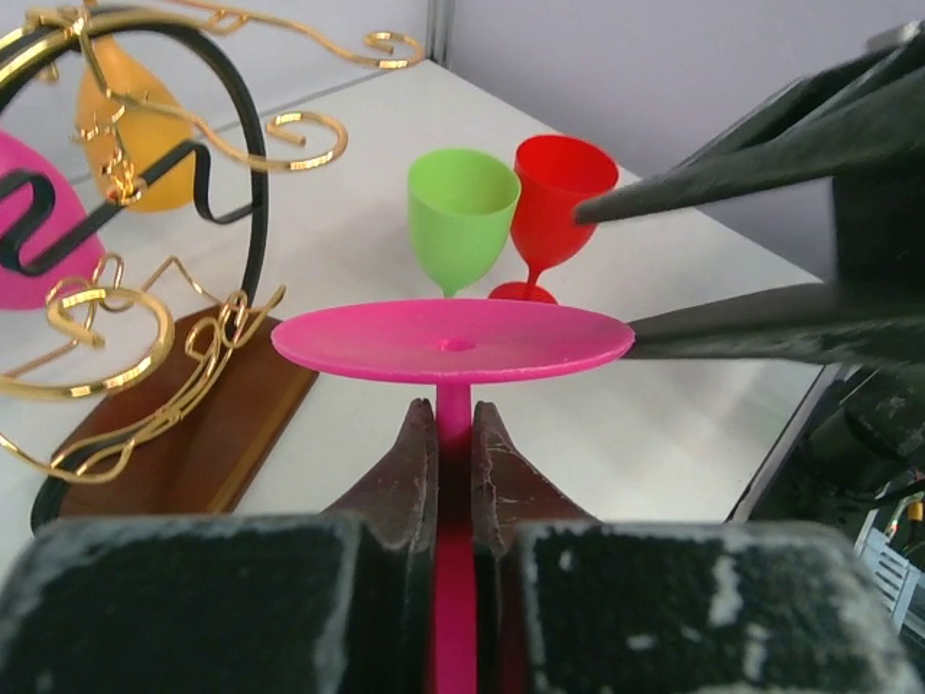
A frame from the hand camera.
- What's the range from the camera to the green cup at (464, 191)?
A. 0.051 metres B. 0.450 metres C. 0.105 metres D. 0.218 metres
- B
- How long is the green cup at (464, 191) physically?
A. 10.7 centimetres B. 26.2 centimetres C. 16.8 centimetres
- A
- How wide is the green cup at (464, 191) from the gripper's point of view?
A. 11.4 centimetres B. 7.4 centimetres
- B
